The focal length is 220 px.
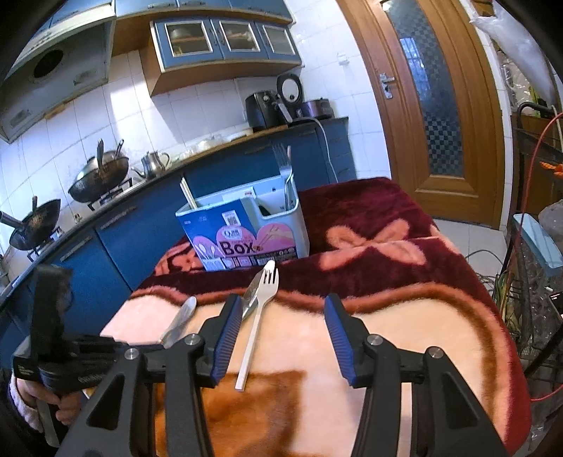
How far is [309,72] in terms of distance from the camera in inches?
50.41

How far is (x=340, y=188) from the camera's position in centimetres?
52.0

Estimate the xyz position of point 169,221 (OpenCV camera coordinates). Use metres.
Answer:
(-0.410, -0.081, 0.707)

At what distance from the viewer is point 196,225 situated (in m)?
0.307

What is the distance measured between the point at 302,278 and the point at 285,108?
1.192m

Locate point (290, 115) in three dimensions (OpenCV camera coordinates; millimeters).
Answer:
(54, -834, 1219)

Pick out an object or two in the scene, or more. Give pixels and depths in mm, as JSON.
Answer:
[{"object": "white fork", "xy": [259, 309], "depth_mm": 240}]

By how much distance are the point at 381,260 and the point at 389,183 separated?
296 millimetres

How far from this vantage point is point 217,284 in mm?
312

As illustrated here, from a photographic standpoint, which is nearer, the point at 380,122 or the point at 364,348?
the point at 364,348

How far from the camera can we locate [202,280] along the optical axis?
1.099 feet

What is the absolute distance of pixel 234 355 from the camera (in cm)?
19.3

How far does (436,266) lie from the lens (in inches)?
8.03

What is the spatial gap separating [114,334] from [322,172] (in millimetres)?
1284

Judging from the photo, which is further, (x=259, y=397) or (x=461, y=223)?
(x=461, y=223)

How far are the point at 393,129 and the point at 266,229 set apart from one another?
1361mm

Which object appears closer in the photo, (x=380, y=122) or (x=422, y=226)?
(x=422, y=226)

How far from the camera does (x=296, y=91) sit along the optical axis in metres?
1.380
